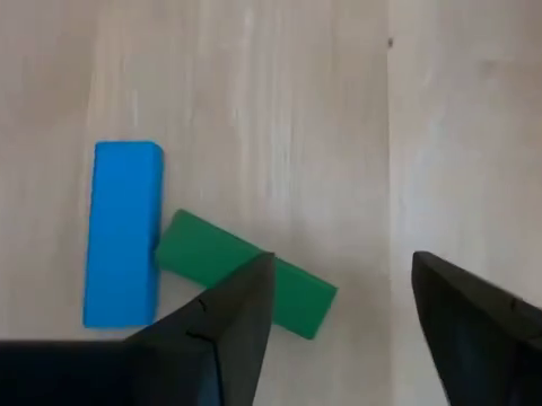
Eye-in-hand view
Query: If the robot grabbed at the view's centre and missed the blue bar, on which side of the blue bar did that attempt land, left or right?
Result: right
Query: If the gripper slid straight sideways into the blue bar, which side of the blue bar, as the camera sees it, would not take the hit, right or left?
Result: left
